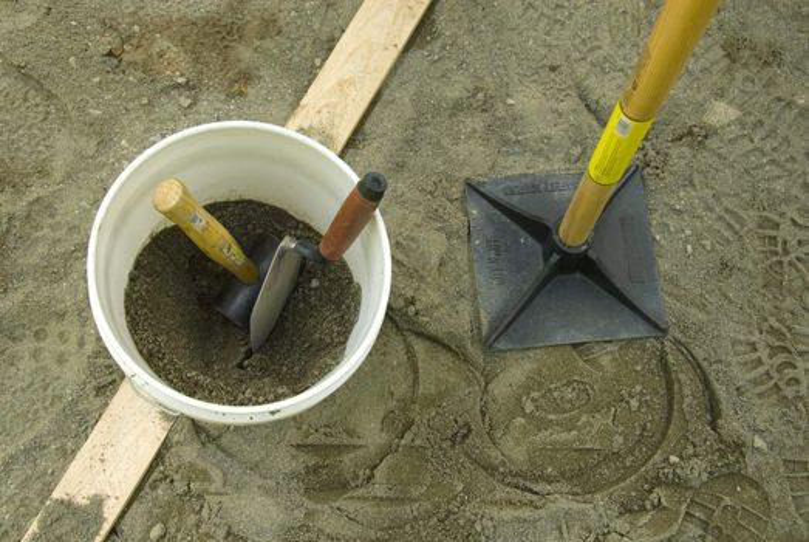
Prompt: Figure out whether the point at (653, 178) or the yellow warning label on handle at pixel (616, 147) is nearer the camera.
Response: The yellow warning label on handle at pixel (616, 147).

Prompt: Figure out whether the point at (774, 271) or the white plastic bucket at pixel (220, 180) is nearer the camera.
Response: The white plastic bucket at pixel (220, 180).

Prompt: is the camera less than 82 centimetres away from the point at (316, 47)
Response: No.

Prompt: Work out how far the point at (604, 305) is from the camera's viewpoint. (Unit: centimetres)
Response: ~148.8 centimetres.

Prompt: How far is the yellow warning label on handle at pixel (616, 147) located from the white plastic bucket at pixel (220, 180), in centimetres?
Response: ~40.9 centimetres.

